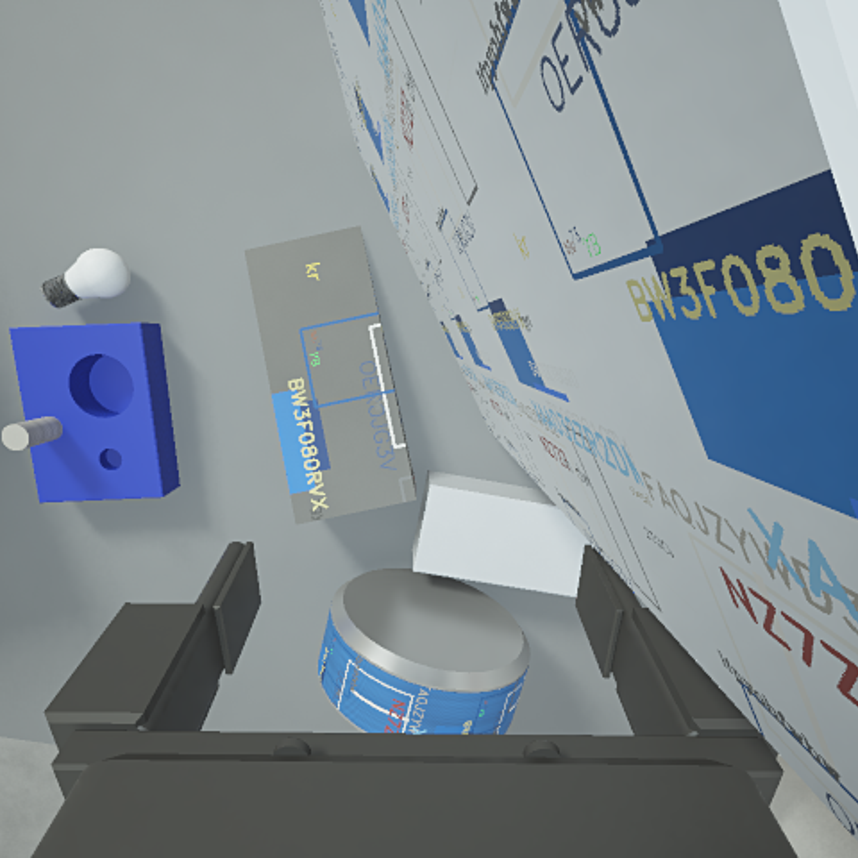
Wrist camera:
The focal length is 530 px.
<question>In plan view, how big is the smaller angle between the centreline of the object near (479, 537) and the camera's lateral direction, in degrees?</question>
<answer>approximately 11°</answer>
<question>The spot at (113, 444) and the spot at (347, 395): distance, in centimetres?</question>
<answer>approximately 10.4 cm</answer>
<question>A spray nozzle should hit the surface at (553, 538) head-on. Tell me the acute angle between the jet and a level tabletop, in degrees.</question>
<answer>approximately 90°</answer>
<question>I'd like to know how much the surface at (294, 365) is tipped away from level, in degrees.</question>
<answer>approximately 14°</answer>
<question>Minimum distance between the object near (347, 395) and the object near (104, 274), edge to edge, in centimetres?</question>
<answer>approximately 4.9 cm</answer>
